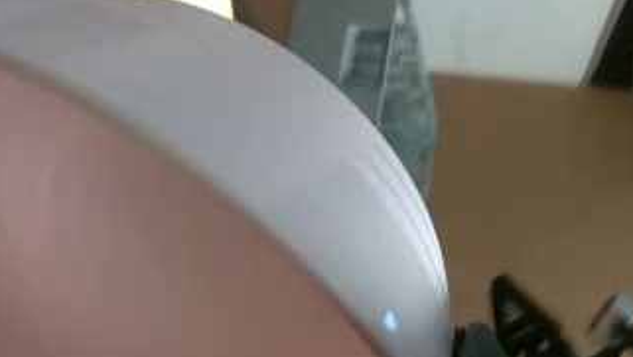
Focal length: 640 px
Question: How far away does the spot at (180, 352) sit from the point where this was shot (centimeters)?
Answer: Around 15.5 cm

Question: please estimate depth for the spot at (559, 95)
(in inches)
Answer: Around 44.7 in

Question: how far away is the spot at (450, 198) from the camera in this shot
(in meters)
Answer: Around 1.152 m

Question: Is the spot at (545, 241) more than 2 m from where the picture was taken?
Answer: No

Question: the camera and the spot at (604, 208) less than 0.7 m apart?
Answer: No

